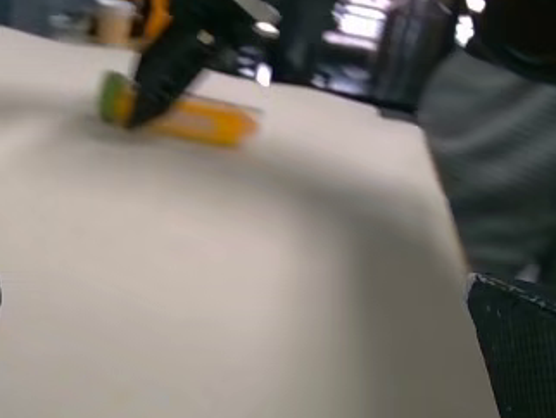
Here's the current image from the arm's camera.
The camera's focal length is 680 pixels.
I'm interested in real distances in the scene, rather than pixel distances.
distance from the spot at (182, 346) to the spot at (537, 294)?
about 198 millimeters
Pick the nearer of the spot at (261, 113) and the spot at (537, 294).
the spot at (537, 294)
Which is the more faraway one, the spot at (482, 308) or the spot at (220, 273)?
the spot at (220, 273)
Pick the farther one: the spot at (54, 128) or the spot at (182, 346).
the spot at (54, 128)
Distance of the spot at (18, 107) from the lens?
about 467 millimeters
